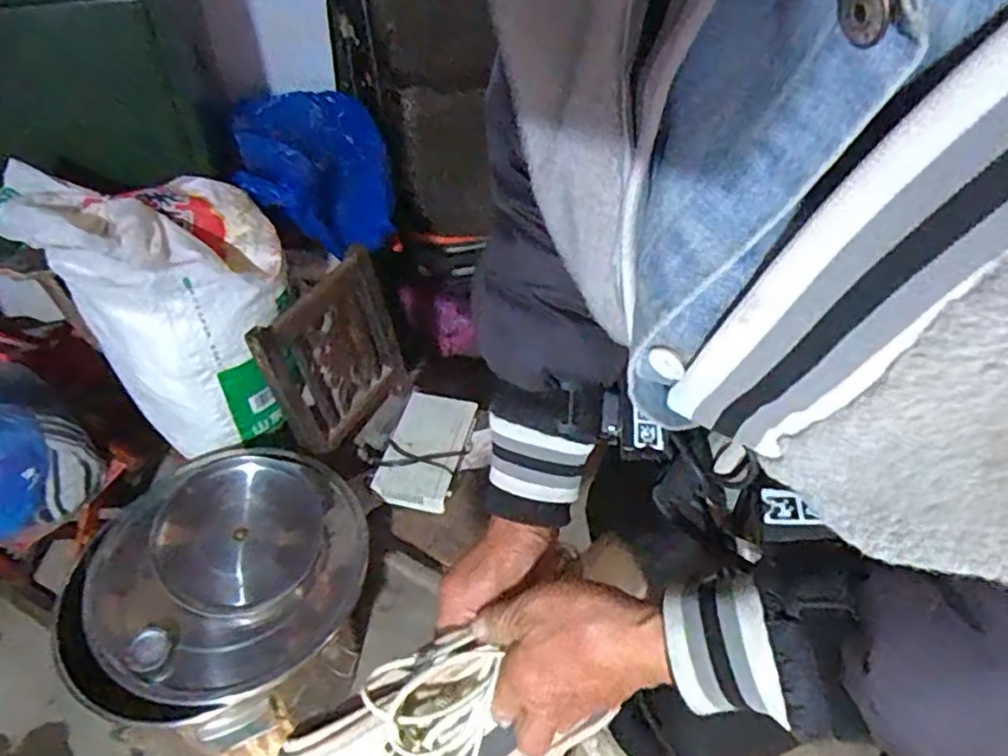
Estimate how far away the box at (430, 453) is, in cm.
113.5
